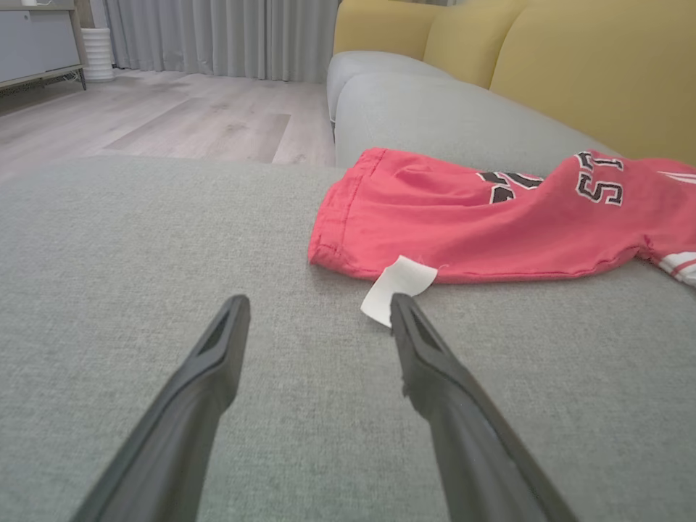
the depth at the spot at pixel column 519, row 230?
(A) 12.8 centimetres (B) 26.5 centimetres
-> (B)
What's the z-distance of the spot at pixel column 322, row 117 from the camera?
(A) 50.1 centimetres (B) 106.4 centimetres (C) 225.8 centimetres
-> (C)
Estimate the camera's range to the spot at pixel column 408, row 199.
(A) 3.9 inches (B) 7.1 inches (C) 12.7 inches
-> (C)
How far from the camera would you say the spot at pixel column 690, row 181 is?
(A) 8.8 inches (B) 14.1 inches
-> (B)
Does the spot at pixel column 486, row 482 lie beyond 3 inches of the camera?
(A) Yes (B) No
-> (B)
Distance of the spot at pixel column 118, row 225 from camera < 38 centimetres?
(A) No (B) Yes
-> (B)
